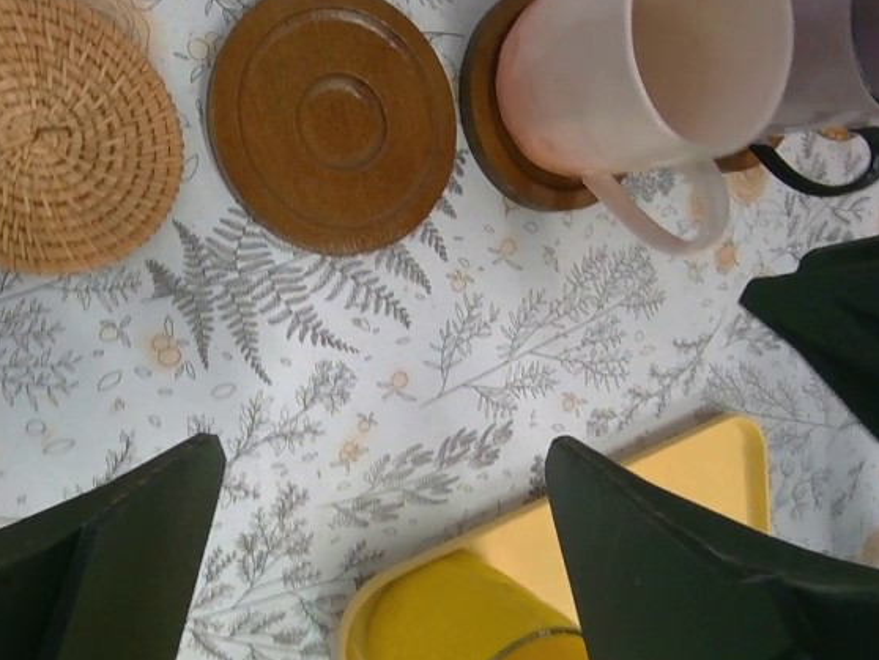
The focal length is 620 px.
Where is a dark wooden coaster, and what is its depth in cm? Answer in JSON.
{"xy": [333, 123], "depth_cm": 25.8}
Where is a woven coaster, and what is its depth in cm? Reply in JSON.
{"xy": [38, 144], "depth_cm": 21.6}
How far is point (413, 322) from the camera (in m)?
0.295
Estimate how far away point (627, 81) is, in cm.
21.2
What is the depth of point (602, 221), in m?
0.335
